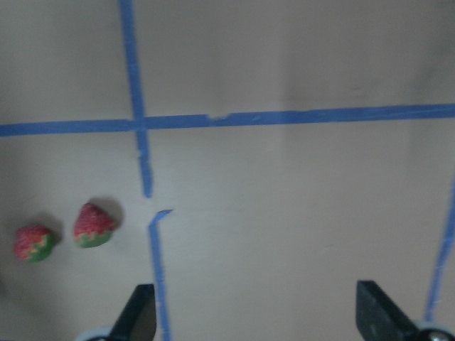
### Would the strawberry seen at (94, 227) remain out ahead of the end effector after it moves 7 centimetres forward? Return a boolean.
true

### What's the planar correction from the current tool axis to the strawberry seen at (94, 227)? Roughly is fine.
left 12 centimetres, up 0 centimetres

